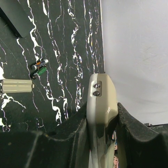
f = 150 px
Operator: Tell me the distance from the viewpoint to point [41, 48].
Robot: I'd estimate 348 millimetres.
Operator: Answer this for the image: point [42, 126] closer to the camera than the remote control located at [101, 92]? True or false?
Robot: false
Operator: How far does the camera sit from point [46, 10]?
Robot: Approximately 349 millimetres.
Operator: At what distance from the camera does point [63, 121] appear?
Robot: That's 447 millimetres.
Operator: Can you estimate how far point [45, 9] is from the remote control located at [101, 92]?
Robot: Around 309 millimetres, point to point.
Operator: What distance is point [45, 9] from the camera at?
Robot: The depth is 346 millimetres.
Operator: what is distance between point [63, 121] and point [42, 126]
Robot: My estimate is 87 millimetres.
